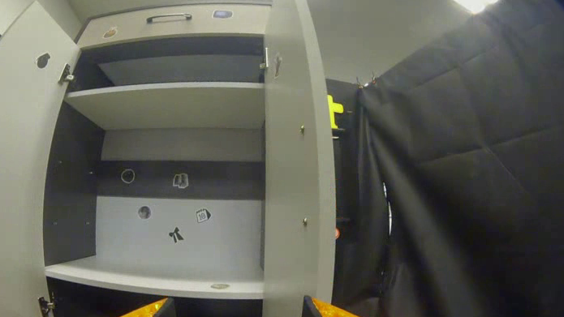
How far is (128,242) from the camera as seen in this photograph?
24.13 inches

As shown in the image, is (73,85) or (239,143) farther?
(239,143)

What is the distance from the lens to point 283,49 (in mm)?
353

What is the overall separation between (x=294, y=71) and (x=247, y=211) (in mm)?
528

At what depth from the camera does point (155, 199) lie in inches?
26.39

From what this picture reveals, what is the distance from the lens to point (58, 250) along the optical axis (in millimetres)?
395

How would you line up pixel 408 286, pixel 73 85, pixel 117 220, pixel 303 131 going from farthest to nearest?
pixel 408 286 > pixel 117 220 > pixel 73 85 > pixel 303 131

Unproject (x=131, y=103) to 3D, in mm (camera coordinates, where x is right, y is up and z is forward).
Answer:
(-353, 165, 542)

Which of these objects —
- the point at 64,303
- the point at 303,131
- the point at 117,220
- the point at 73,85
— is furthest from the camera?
the point at 117,220

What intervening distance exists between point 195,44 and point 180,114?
0.22 meters

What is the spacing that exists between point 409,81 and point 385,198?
634 mm

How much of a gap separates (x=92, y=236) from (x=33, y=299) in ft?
1.08

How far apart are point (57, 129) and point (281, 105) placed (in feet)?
1.68

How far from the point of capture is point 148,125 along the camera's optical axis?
2.277ft

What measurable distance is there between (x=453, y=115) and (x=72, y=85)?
1204 mm

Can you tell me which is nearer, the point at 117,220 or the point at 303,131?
the point at 303,131

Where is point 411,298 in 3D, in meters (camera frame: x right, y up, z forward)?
(0.573, -0.619, 0.832)

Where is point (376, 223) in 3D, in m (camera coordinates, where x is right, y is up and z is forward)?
(0.450, -0.323, 1.115)

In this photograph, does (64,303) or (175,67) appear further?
(175,67)

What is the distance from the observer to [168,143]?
2.375 ft

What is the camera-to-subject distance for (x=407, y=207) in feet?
3.24

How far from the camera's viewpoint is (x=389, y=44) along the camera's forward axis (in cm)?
148.3

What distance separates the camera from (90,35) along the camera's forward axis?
0.50 metres
